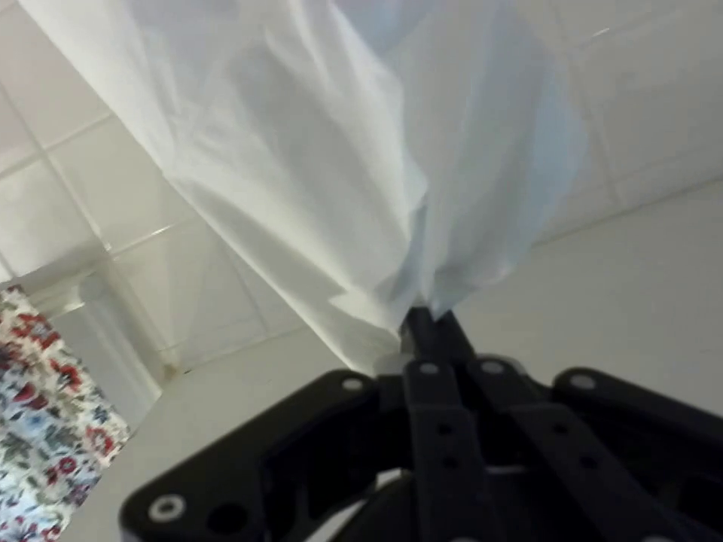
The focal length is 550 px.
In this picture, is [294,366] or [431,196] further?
[294,366]

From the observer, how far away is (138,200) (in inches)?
20.70

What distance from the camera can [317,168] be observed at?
0.166 meters

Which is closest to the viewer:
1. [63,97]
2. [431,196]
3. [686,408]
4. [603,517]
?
[603,517]

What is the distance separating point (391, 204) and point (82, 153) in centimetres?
45.4

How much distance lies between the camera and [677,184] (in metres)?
0.454

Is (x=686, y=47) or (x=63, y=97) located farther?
(x=63, y=97)

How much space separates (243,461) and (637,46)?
45.0 cm

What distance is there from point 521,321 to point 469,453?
300mm

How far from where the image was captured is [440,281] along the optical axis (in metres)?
0.166

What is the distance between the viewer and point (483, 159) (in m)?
0.166

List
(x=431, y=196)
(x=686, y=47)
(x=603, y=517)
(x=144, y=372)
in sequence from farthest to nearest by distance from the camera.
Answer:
1. (x=144, y=372)
2. (x=686, y=47)
3. (x=431, y=196)
4. (x=603, y=517)

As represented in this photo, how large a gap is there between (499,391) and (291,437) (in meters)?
0.046

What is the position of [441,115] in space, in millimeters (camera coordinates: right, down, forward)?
(23, -45, 162)

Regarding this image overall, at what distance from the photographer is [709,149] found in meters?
0.446

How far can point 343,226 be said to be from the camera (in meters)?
0.168

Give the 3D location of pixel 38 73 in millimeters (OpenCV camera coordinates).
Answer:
(-298, -182, 493)

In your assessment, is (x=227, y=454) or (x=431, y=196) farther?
(x=431, y=196)

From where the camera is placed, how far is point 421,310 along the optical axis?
16.2 centimetres

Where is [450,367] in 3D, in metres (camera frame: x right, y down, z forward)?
(0.020, 0.022, 0.128)

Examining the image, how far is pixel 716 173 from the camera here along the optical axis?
450 mm

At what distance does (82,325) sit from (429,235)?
0.481 metres

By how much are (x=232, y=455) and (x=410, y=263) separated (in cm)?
8.7
